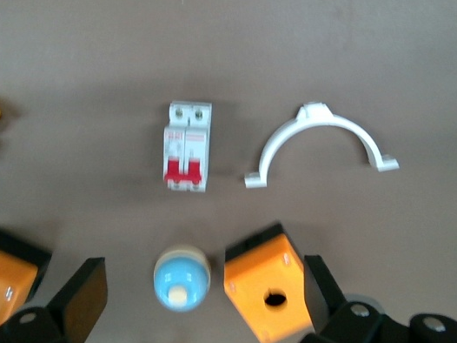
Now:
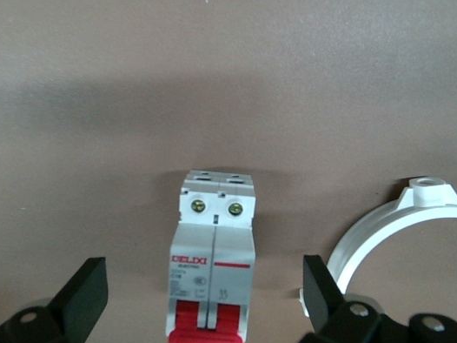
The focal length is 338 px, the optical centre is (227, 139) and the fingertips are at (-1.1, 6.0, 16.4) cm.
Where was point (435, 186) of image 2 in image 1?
[317, 105]
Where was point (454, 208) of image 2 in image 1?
[331, 119]
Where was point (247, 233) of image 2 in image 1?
[205, 126]
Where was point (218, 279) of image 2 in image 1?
[188, 145]
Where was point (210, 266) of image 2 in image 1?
[184, 137]
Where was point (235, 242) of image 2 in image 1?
[198, 129]
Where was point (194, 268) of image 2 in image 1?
[176, 139]
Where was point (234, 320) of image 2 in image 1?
[197, 168]
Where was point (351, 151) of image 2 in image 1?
[270, 88]
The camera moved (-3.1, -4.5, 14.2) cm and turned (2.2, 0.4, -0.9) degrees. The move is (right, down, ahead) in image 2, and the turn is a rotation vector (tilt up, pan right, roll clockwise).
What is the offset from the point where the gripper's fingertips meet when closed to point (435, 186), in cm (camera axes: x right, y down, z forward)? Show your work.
Match in image 1: (317, 105)
Lens distortion: small
Corrected for the turn = (317, 105) rotated by (-2.2, -0.4, 0.9) degrees = (315, 120)
Disparity in x = 315 - 435 = -120 px
Pixels from centre = 315 - 227 = 88 px
Depth = (focal length * move right - pixels from centre * move ahead) / disparity = (338 * (-3.1) - 88 * 14.2) / (-120) = (-1047.8 - 1249.6) / (-120) = -2297.4 / (-120) = 19.1 cm
Right of the camera ≈ 11.9 cm
Down from the camera ≈ 2.7 cm
Offset = (right, down, depth) - fingertips = (11.9, 2.7, 19.1) - (-1.1, 6.0, 16.4) = (13.0, -3.3, 2.7) cm
Would the fingertips close on that exact spot? no
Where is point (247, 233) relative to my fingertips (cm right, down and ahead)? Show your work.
Match in image 1: (205, 126)
Lens distortion: small
Corrected for the turn = (205, 126) rotated by (-2.2, -0.4, 0.9) degrees = (203, 139)
Disparity in y = 139 - 233 = -94 px
Pixels from centre = 139 - 139 = 0 px
Depth = (focal length * move down - pixels from centre * move ahead) / disparity = (338 * (-4.5) - 0 * 14.2) / (-94) = (-1521 - 0) / (-94) = -1521 / (-94) = 16.2 cm
Right of the camera = (x - centre x) * depth / focal length = (247 - 227) * 16.2 / 338 = 1.0 cm
Down from the camera = (y - centre y) * depth / focal length = (233 - 139) * 16.2 / 338 = 4.5 cm
Offset = (right, down, depth) - fingertips = (1.0, 4.5, 16.2) - (-1.1, 6.0, 16.4) = (2.1, -1.5, -0.2) cm
Would the fingertips close on that exact spot? maybe
